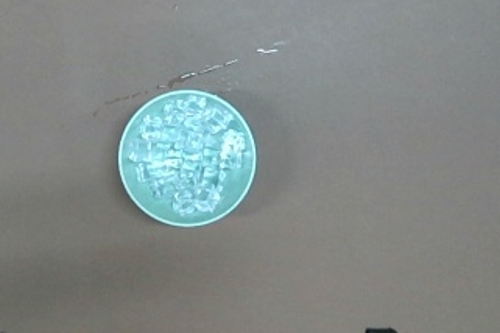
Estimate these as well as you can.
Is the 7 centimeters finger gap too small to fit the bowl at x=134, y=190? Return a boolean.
true

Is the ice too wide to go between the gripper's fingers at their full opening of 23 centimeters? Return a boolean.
false

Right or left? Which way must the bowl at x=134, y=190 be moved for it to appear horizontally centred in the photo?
right

